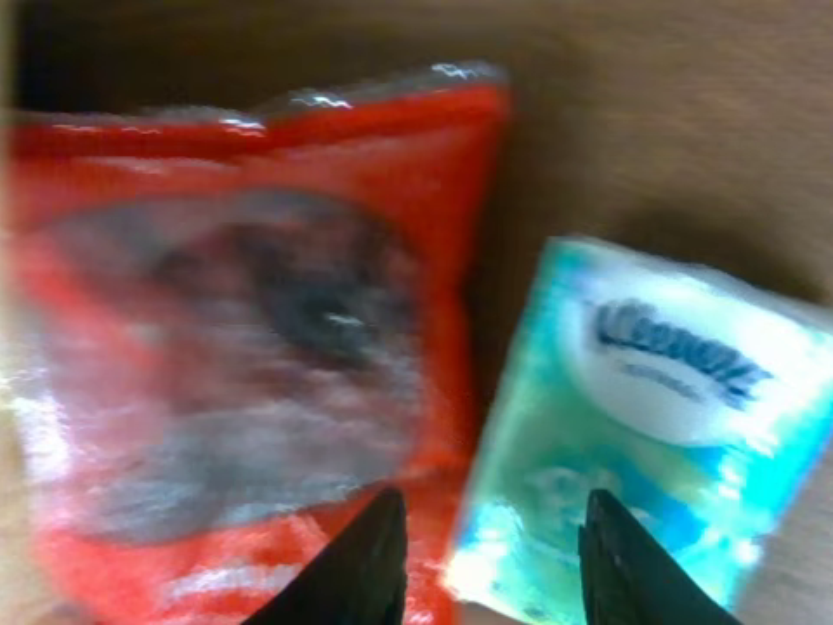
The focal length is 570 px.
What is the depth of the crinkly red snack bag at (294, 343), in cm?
12.0
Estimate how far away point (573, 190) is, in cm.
12.3
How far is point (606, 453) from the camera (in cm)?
9.3
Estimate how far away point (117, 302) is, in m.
0.111
